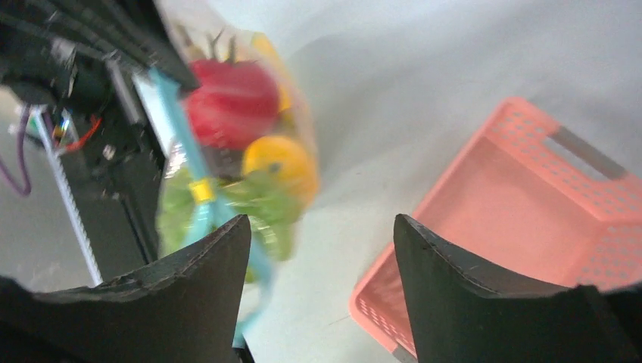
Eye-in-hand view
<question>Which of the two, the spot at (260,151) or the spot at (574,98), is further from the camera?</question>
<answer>The spot at (574,98) is the farther one.</answer>
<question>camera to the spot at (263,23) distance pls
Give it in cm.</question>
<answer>Somewhere near 46.7 centimeters.</answer>
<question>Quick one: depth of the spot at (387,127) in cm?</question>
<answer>43.7 centimeters.</answer>
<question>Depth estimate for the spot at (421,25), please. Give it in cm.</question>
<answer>46.0 centimeters, roughly.</answer>
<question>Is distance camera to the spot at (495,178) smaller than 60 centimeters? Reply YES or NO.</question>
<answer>YES</answer>
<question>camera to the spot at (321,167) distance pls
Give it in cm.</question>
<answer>It's about 43.0 centimeters away.</answer>
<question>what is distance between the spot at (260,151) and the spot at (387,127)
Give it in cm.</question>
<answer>Somewhere around 25.6 centimeters.</answer>
